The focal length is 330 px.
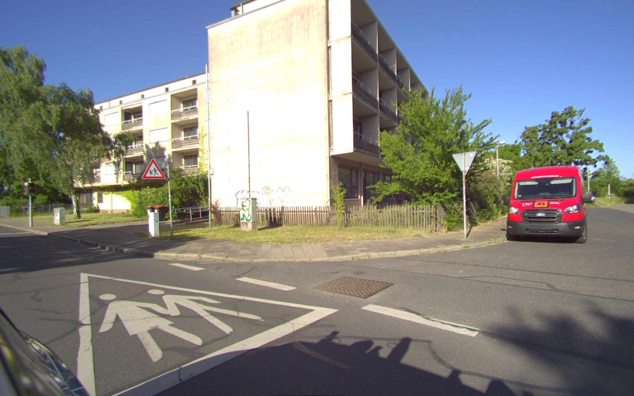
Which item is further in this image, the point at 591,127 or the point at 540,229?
the point at 591,127

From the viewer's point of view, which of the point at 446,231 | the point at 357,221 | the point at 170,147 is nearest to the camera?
the point at 446,231

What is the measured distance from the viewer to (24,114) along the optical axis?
21054mm

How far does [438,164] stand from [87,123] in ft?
88.5

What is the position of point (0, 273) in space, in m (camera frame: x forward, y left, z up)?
(7.26, 6.87, -1.64)

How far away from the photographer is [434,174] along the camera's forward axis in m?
11.7

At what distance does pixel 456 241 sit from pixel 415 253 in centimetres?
227

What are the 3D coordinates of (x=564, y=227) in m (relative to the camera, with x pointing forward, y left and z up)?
(9.35, -7.17, -0.85)

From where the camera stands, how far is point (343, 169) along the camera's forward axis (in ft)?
61.3

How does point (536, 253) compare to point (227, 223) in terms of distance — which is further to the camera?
point (227, 223)

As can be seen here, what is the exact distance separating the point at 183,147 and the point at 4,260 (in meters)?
24.2

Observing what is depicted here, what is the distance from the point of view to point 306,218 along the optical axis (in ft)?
57.4

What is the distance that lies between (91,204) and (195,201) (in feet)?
71.4

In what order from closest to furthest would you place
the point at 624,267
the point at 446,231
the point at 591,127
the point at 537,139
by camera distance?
the point at 624,267, the point at 446,231, the point at 591,127, the point at 537,139

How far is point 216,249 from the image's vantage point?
32.5 ft

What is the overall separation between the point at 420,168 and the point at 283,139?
26.4 feet

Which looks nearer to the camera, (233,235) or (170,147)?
(233,235)

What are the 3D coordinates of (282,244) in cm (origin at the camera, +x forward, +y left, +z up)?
(1045, 93, -147)

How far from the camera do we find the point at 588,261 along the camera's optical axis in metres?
7.06

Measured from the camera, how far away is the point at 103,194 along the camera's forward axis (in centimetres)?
4122

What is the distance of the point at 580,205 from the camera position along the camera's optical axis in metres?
9.45

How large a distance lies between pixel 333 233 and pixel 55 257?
8624 millimetres

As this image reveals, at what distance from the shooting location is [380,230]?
12430mm
